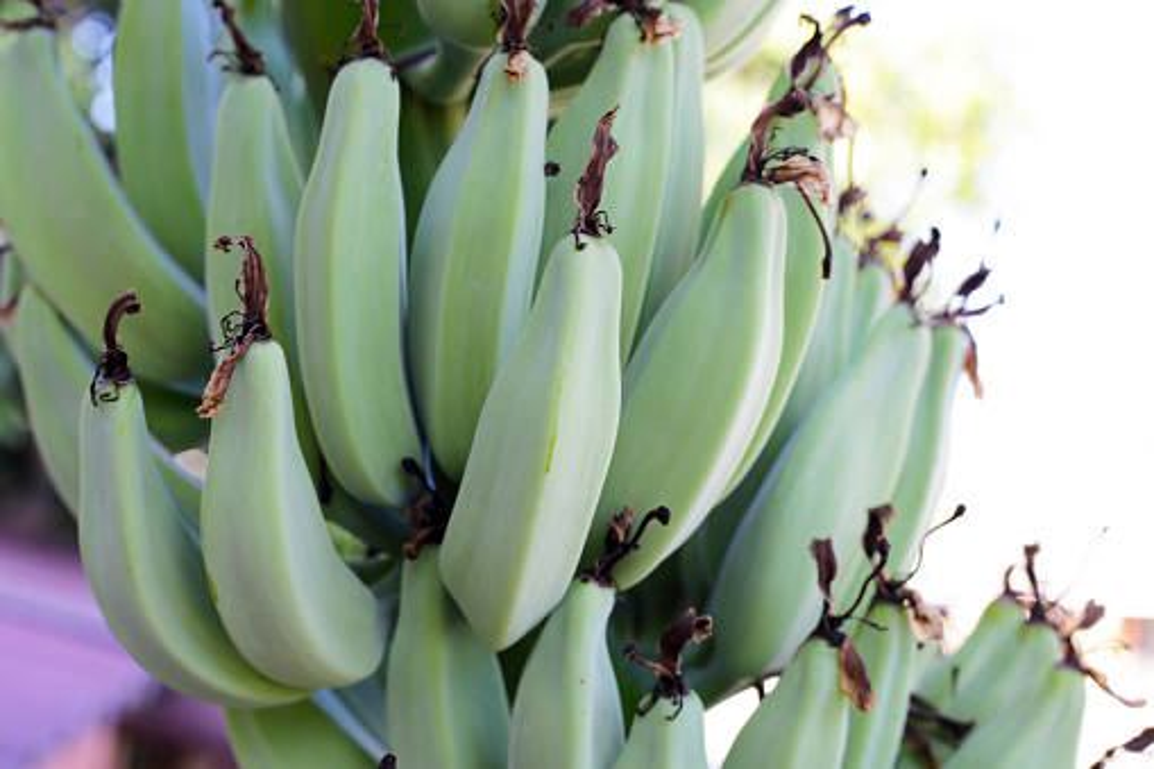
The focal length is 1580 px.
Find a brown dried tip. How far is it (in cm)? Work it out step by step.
Position in the image: (236, 330)
Edge pixels: (214, 416), (255, 246)
Apparent size = sqrt((255 - 214)**2 + (416 - 246)**2) = 175 px
Real size ~ 5.4 cm
Distance = focal length * real size / apparent size = 1580 * 5.4 / 175 = 48.8 cm
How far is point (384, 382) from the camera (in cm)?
55.1
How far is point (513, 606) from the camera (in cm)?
51.6
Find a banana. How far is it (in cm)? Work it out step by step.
Position in the image: (540, 438)
Edge pixels: (490, 647), (613, 112)
Apparent size = sqrt((613 - 490)**2 + (647 - 112)**2) = 549 px
Real size ~ 17.1 cm
Distance = focal length * real size / apparent size = 1580 * 17.1 / 549 = 49.2 cm
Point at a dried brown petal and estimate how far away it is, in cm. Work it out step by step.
Position in the image: (855, 677)
Edge pixels: (846, 636), (864, 711)
Apparent size = sqrt((864 - 846)**2 + (711 - 636)**2) = 77 px
Real size ~ 2.5 cm
Distance = focal length * real size / apparent size = 1580 * 2.5 / 77 = 51.3 cm
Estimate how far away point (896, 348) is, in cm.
61.4
